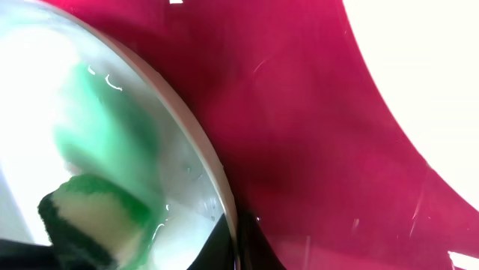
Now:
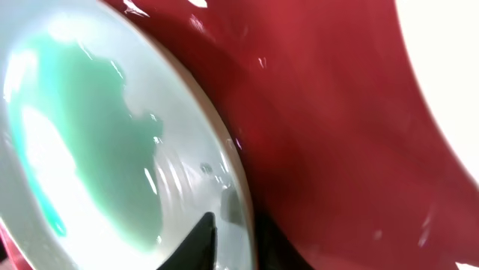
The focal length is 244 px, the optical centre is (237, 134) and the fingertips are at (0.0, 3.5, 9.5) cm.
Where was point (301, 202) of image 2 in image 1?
[278, 192]
